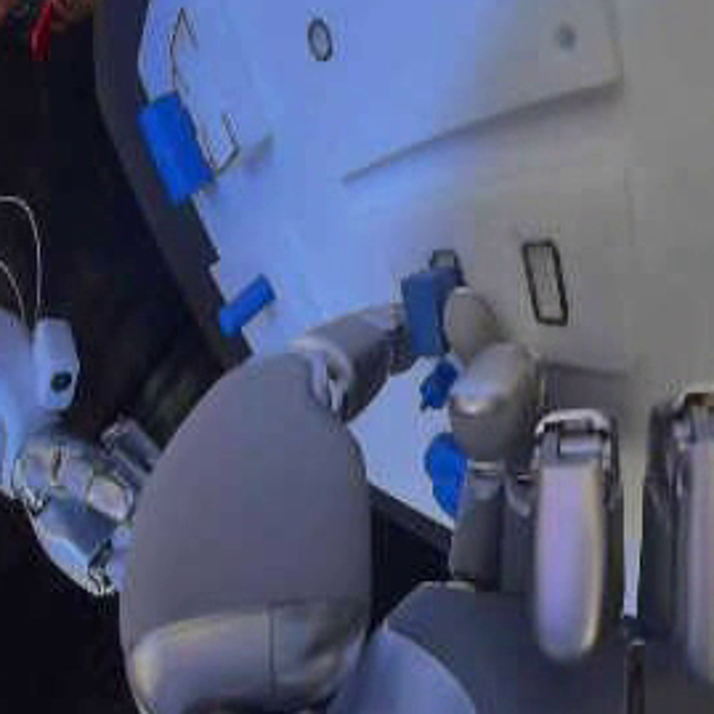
| distance camera to point (646, 165) | 0.06 m |
| true distance point (672, 218) to point (598, 370) | 0.05 m |
| camera range to point (598, 370) | 0.10 m |
| shallower of point (622, 295) and point (372, 287) | point (622, 295) |
